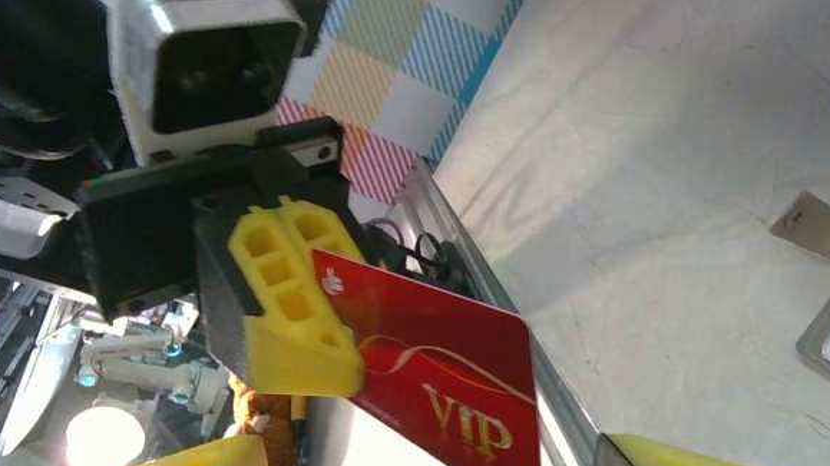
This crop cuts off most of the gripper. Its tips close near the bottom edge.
Project the fingertip-to-red VIP card at (449, 382) vector onto the approach axis: how long is it? Measure in millimeters. Return JSON.
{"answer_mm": 42}
Sideways move to line up with the red VIP card at (449, 382), please. Measure in millimeters. Return JSON. Count right as positive.
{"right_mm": 5}
